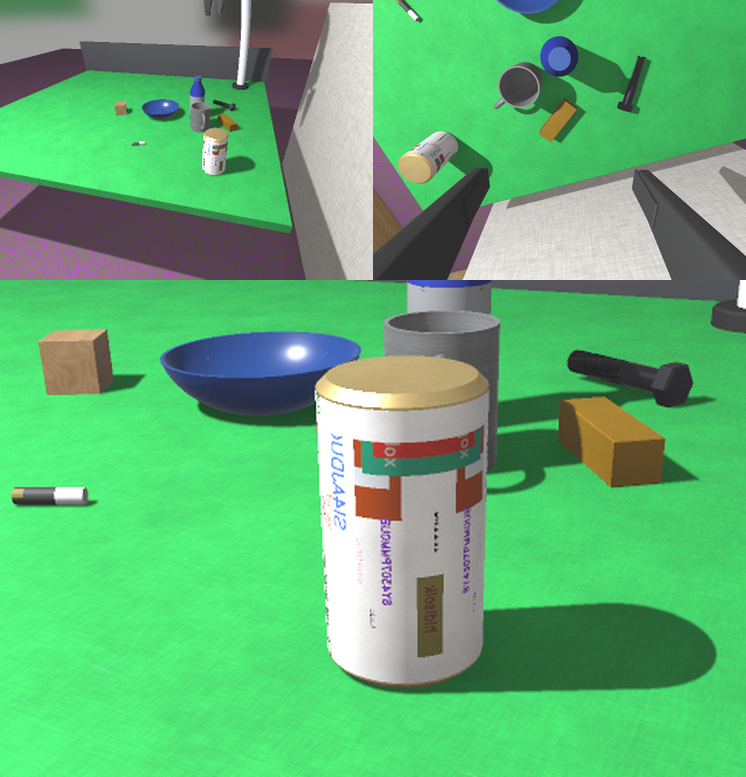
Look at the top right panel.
[request] Estimate the distance between the camera and the mug near 519,85. Give it in cm. Format: JSON
[reply] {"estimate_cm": 48.1}
[request] Estimate the distance between the camera and the battery near 408,10. Give it in cm. Format: JSON
[reply] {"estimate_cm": 42.0}
[request] Estimate the distance between the camera and the bolt near 632,86. Give it in cm. Format: JSON
[reply] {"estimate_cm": 46.3}
